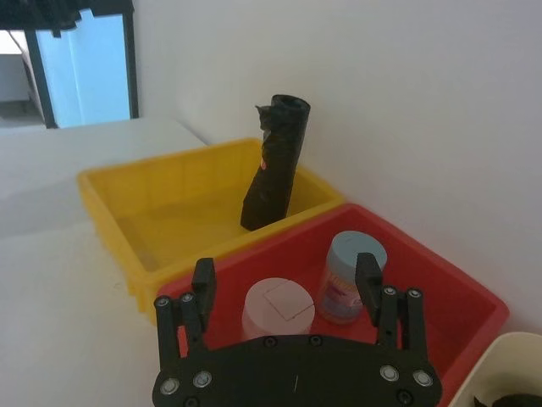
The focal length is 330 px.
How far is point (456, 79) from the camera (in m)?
0.27
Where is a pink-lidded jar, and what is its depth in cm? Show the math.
Location: (279, 309)
Opposite edges: (244, 309), (312, 303)
Apparent size = √((312 − 244)² + (309 − 303)²) = 68 px
Actual size ≈ 4.7 cm
Depth = focal length × actual size ÷ apparent size = 330 × 4.7 ÷ 68 = 22.8 cm
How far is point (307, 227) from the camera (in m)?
0.33
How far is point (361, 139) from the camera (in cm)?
35.7
